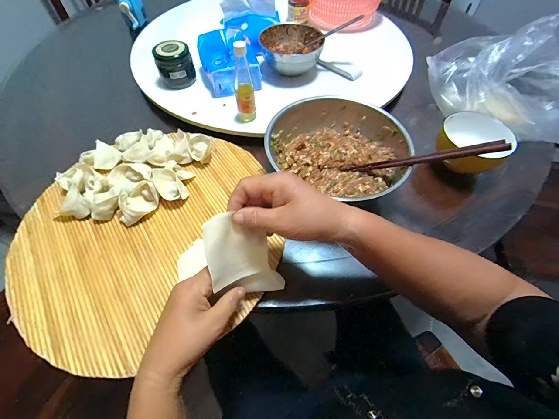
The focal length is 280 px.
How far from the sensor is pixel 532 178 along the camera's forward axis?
518 mm

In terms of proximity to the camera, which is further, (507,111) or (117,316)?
(507,111)

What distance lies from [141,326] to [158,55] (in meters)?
0.49

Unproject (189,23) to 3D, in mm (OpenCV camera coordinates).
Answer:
(-221, -455, 685)

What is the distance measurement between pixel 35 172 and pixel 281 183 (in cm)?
49.9

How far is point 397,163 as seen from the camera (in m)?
0.42

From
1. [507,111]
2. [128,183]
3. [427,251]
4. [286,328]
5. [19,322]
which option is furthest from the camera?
[286,328]

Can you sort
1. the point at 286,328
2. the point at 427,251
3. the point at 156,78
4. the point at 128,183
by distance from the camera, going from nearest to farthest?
the point at 427,251, the point at 128,183, the point at 156,78, the point at 286,328

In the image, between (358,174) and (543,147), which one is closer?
(358,174)

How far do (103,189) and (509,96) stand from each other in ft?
2.28

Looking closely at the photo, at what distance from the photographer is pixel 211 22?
2.199 feet

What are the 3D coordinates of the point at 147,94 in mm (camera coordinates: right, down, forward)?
(-275, -241, 584)

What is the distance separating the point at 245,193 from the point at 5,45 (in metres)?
1.60

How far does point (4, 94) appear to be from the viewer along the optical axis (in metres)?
0.60

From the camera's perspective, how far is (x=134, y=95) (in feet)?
2.11

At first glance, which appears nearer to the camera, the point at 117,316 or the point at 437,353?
the point at 117,316

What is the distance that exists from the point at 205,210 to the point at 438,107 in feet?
1.75

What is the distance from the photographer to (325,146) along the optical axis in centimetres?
48.8

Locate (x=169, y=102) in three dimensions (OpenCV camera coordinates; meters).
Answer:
(-0.224, -0.218, 0.569)

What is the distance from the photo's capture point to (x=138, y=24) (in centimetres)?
77.8

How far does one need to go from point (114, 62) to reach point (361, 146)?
2.218ft

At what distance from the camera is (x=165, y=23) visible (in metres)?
0.71

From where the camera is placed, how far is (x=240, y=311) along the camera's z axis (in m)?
0.36
